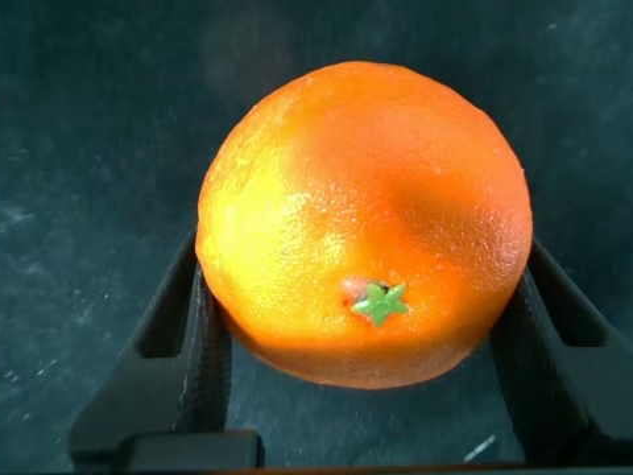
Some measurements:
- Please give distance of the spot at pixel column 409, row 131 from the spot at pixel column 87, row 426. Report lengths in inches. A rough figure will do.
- My estimate is 3 inches.
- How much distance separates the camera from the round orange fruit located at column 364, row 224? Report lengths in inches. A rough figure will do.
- It's roughly 3 inches from the lens.
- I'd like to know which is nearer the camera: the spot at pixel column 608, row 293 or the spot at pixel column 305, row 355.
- The spot at pixel column 305, row 355, I think.
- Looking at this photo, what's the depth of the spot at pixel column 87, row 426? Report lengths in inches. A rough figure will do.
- It's about 3 inches away.
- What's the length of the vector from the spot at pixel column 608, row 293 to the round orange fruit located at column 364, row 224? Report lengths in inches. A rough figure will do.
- My estimate is 7 inches.
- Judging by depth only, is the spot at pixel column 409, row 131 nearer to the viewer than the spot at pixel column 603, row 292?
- yes
